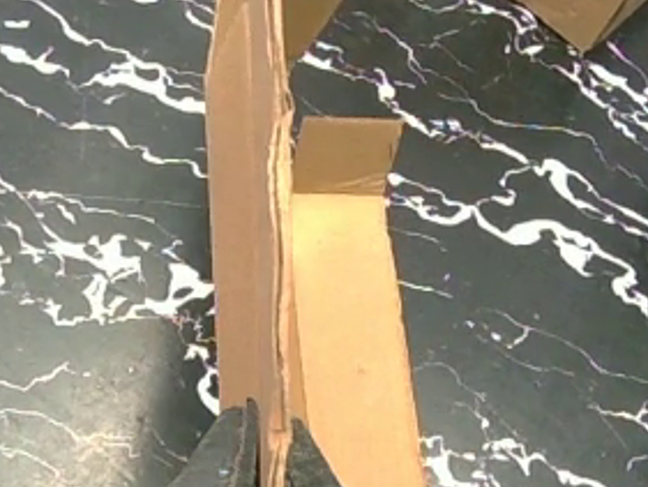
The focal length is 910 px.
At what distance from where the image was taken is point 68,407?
35.0 centimetres

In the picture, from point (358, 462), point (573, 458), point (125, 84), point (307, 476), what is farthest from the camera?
point (125, 84)

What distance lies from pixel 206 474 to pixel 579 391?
33.5 cm

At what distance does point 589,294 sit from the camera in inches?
17.62

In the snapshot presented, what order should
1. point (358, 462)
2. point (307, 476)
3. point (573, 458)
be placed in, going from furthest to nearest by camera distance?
point (573, 458) > point (358, 462) > point (307, 476)

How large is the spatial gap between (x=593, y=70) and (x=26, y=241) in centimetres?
33.4

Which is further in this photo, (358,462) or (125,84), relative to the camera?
(125,84)

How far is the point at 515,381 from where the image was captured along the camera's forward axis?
0.409 metres

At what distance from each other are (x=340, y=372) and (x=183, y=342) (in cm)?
6.8

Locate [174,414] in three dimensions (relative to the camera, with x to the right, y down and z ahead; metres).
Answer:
(-0.061, 0.069, 0.360)

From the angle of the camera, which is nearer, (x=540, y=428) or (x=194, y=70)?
(x=540, y=428)

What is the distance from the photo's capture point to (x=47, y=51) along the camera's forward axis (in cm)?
44.2

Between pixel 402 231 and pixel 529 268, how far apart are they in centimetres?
6.5

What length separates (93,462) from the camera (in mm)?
341

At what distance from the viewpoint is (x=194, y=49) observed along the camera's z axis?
46.5 cm

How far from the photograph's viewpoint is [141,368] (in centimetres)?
36.7

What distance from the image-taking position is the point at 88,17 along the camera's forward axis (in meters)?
0.460

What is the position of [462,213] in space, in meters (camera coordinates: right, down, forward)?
(0.068, -0.014, 0.454)

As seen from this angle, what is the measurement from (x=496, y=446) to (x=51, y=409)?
0.617 feet

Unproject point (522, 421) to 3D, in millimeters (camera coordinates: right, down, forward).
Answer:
(88, 79, 400)

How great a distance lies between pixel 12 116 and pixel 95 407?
0.149 meters

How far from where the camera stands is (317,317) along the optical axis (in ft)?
1.230

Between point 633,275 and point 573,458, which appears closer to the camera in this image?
point 573,458
